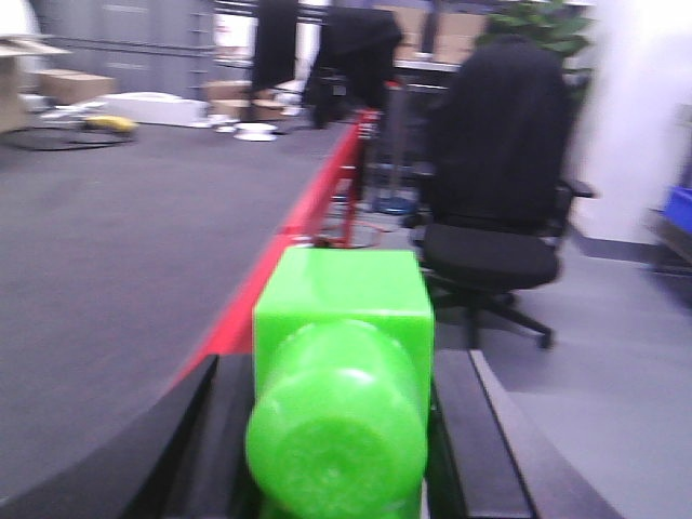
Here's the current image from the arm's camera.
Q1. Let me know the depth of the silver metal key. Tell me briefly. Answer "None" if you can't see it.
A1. None

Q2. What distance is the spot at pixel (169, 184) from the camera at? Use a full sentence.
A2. The picture puts the spot at pixel (169, 184) at a depth of 114.2 cm.

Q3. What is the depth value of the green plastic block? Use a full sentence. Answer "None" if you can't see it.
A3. The green plastic block appears at a camera distance of 8.4 cm.

